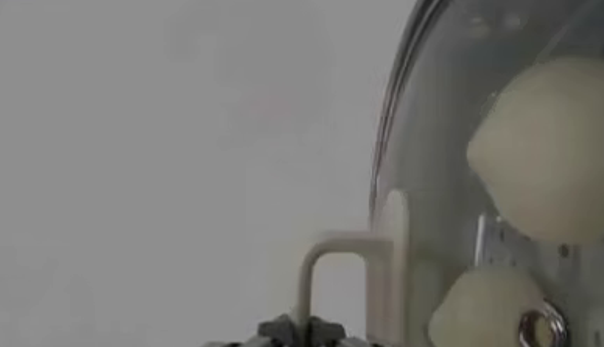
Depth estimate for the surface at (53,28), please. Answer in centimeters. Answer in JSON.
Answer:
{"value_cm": 55.2}
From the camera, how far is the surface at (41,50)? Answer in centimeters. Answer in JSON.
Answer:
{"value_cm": 54.9}
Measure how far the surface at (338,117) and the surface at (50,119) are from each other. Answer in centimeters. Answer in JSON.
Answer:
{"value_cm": 31.6}
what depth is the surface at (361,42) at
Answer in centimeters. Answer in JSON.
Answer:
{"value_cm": 59.5}
